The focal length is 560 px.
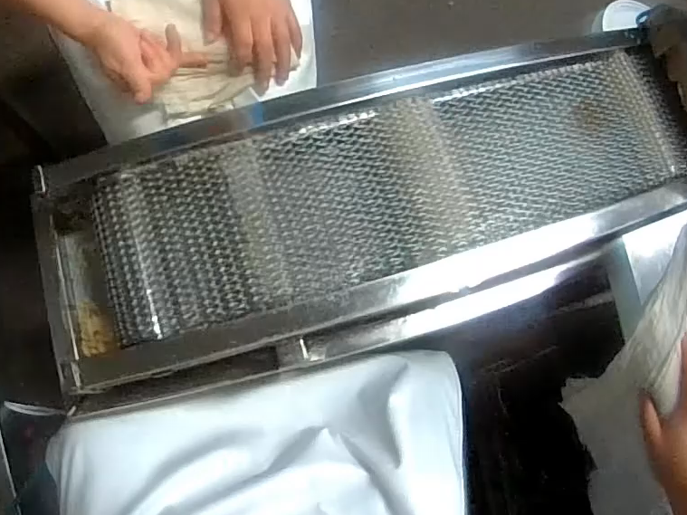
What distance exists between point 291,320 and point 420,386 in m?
0.227

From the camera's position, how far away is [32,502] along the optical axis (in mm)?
843

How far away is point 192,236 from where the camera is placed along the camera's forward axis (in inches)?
18.29

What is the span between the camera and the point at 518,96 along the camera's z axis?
0.528m

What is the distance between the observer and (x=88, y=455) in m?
0.539

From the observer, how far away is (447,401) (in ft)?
2.041

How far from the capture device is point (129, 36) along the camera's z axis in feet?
1.719

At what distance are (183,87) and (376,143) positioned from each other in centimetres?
25.5

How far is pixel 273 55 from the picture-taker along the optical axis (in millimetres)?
609

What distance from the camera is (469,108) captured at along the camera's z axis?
1.713 feet

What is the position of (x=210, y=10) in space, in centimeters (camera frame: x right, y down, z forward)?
(-13.7, -28.7, 58.8)

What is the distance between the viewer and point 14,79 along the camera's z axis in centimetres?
79.3

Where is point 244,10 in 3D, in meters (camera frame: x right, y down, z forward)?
(-0.096, -0.278, 0.579)

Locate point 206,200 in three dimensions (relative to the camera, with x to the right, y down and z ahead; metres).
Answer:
(-0.119, -0.050, 0.474)
